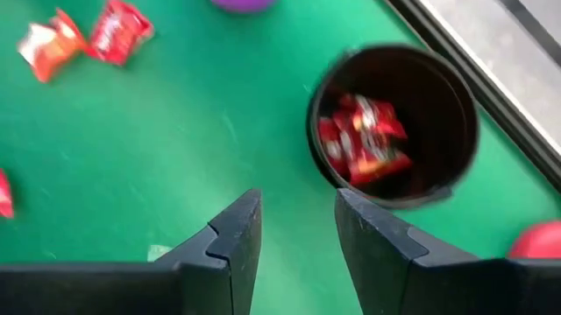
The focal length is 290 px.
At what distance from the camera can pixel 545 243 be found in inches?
12.99

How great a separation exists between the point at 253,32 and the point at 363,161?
0.713 ft

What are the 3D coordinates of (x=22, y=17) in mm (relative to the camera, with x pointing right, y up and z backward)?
(-330, 178, -365)

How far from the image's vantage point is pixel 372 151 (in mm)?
318

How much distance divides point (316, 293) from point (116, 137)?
307 millimetres

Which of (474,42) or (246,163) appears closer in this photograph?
(246,163)

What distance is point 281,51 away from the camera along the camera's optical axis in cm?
37.1

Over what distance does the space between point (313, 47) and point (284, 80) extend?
0.193 ft

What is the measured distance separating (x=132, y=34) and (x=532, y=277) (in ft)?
1.376

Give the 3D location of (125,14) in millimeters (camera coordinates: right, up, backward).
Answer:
(-193, 178, -357)

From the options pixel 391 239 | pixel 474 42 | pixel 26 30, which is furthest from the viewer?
pixel 474 42

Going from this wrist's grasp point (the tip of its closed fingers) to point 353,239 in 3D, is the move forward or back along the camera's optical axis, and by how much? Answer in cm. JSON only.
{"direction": "back", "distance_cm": 2.1}

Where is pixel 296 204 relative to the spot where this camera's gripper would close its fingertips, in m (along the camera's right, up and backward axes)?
(0.011, -0.041, -0.239)

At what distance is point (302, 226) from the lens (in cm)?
34.5

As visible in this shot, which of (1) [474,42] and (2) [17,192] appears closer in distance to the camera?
(2) [17,192]

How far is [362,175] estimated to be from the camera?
309 millimetres

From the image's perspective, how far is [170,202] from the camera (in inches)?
13.52

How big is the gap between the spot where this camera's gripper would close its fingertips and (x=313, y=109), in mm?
148

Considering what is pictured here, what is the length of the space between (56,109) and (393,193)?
41.1 centimetres

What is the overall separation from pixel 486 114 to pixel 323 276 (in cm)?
29.7

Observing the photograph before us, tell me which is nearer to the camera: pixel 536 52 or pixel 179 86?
pixel 179 86

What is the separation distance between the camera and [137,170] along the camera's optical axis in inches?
13.65

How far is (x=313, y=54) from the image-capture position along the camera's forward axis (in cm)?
37.2

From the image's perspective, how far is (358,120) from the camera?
29.8 cm

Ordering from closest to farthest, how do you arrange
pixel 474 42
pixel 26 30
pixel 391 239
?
pixel 391 239 → pixel 26 30 → pixel 474 42

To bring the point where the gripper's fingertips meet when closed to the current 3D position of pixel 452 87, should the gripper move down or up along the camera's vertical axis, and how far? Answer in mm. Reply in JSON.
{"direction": "up", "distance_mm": 81}

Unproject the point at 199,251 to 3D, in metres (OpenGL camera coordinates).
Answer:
(-0.017, -0.021, -0.062)
